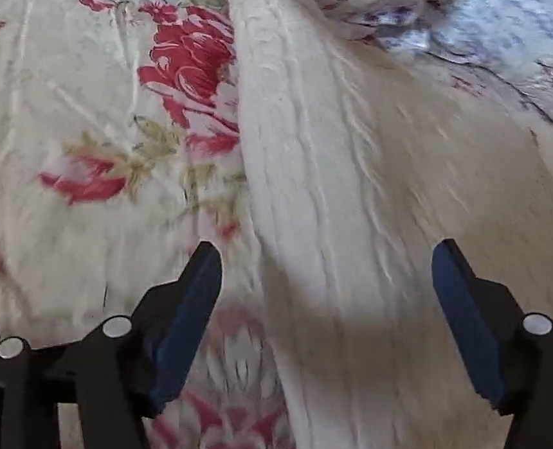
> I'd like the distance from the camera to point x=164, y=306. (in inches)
Along the camera's viewing axis, point x=164, y=306 is 3.5 inches out.
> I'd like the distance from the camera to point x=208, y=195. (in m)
The depth of point x=208, y=195 is 0.162 meters.
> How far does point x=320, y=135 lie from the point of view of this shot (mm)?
The estimated depth of point x=320, y=135 from the camera is 132 millimeters.
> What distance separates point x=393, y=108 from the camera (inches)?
Point x=393, y=108 appears at a camera distance of 6.1 inches.
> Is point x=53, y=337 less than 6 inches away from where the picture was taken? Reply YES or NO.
YES
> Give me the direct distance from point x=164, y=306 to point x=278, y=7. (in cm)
The Euclidean distance from point x=164, y=306 to point x=278, y=7 measures 13.3 centimeters.
